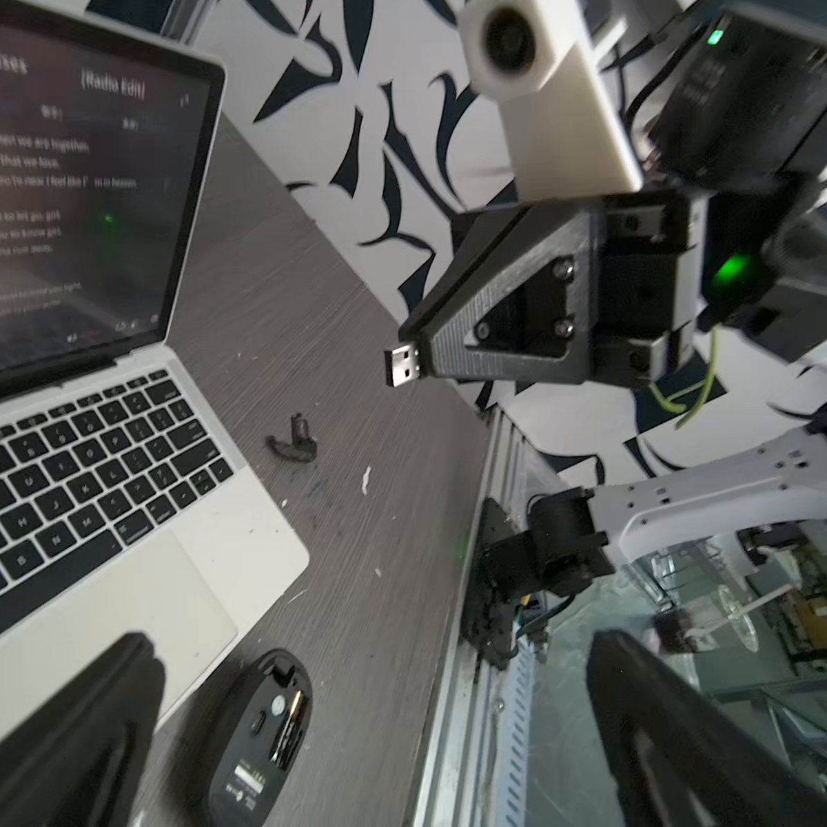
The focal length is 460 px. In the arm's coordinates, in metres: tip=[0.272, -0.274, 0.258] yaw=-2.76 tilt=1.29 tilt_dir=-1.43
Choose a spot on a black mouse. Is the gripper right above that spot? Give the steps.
Black mouse: pixel (262, 739)
Spot straight below the gripper: (63, 766)
Offset right in the picture: about 0.102 m
Offset up in the picture: about 0.017 m
Picture right, in the arm's axes = (cos(yaw), sin(yaw)) = (cos(-2.76), sin(-2.76)) = (-0.928, -0.372)
Picture up, in the arm's axes = (-sin(yaw), cos(yaw)) = (0.372, -0.928)
Move = offset right * picture right + offset up * picture up = 0.102 * (-0.928, -0.372) + 0.017 * (0.372, -0.928) = (-0.088, -0.054) m
Target = tip + move = (0.272, -0.274) + (-0.088, -0.054) = (0.184, -0.328) m
Distance to move = sqrt((-0.088)^2 + (-0.054)^2) = 0.103 m
Lined up (within 0.02 m)? 0.103 >= 0.02, so no
